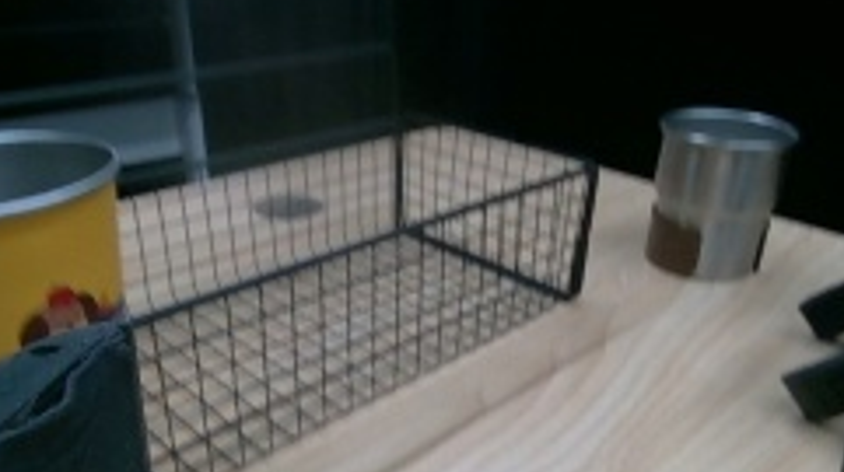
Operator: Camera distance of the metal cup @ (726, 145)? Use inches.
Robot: roughly 16.2 in
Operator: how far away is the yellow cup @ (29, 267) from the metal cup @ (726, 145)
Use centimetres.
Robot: roughly 34.6 cm
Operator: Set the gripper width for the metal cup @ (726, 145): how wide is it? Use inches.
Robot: roughly 2.6 in
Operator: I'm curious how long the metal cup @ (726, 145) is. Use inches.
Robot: roughly 4.2 in
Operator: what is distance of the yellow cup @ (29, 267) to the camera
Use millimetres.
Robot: roughly 226 mm
